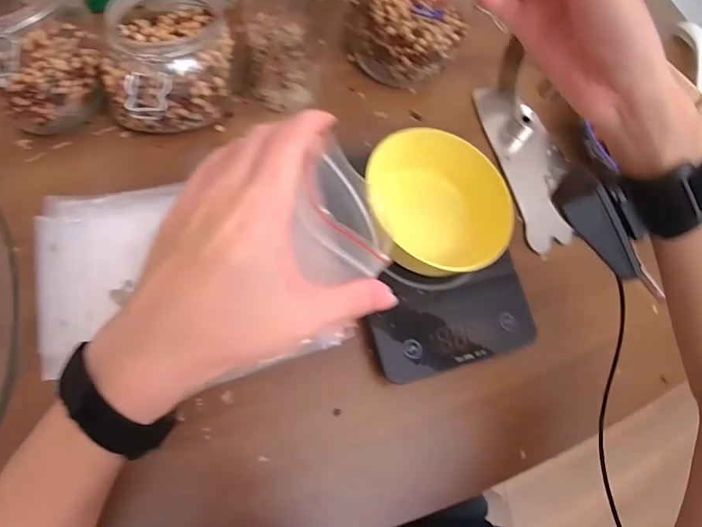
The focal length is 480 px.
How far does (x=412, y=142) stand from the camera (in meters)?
0.366

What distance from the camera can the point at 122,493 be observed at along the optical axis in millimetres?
293

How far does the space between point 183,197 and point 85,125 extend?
24.3cm

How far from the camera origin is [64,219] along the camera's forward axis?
33.1cm

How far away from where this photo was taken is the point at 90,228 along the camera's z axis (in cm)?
34.1

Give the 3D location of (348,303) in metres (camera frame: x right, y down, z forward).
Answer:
(-0.001, 0.019, 0.232)

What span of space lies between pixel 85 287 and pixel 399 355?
244mm

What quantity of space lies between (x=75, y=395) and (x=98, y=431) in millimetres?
20

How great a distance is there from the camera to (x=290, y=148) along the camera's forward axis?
0.217 m

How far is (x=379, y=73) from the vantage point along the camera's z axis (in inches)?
17.99

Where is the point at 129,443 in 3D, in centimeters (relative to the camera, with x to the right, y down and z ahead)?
(-10.1, 8.3, 19.4)

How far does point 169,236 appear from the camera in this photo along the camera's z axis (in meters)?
0.213

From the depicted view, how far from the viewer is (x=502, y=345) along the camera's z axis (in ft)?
1.234

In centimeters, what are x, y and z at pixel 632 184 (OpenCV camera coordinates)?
(15.1, -4.5, 22.3)

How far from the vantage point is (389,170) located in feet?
1.199

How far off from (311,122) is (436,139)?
16.6 centimetres
